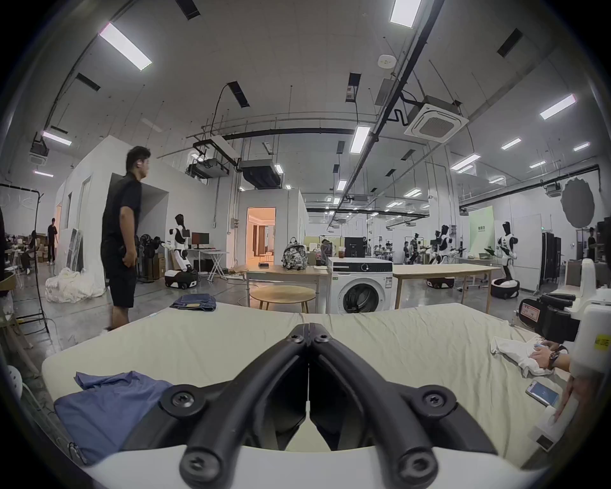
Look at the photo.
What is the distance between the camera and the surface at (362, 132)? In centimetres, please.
325.0 cm
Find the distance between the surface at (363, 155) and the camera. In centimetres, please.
468.8 cm
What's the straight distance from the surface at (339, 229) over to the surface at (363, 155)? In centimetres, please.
380.3 cm
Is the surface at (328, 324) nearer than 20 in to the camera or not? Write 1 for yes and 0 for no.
0
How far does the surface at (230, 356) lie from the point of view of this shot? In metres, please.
0.536 m
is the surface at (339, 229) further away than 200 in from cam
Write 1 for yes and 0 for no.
1
